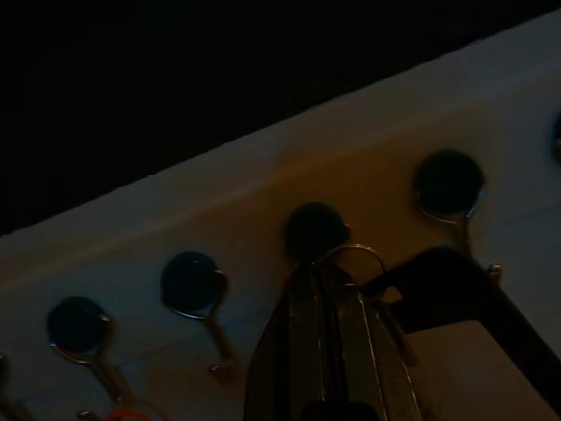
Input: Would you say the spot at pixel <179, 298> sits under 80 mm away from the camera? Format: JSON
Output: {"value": false}
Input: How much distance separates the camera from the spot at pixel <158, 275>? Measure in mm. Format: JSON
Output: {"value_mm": 130}
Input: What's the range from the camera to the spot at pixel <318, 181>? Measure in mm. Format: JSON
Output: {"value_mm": 123}
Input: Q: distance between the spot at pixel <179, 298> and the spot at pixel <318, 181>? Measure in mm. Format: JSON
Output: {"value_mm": 57}
